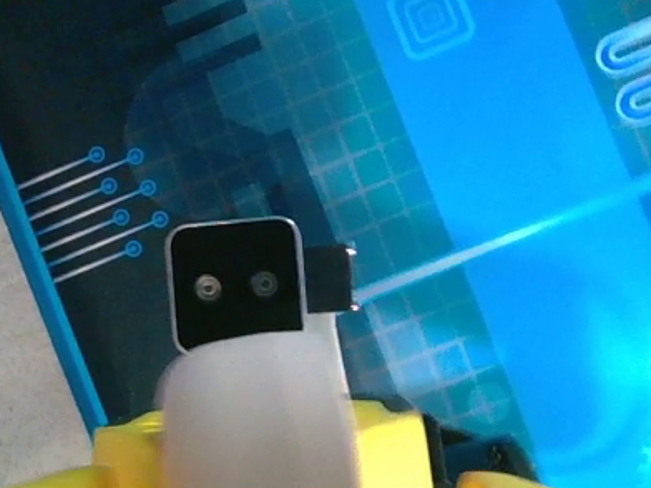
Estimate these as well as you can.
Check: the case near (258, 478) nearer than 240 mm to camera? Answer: Yes.
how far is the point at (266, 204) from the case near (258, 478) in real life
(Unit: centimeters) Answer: Best guess: 59.7 cm.
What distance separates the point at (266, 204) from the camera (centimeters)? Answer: Close to 68.6 cm.
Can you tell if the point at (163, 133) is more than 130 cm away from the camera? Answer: No.
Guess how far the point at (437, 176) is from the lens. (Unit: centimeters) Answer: I'd estimate 68.8 cm.
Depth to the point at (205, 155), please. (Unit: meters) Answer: It's about 0.687 m away.
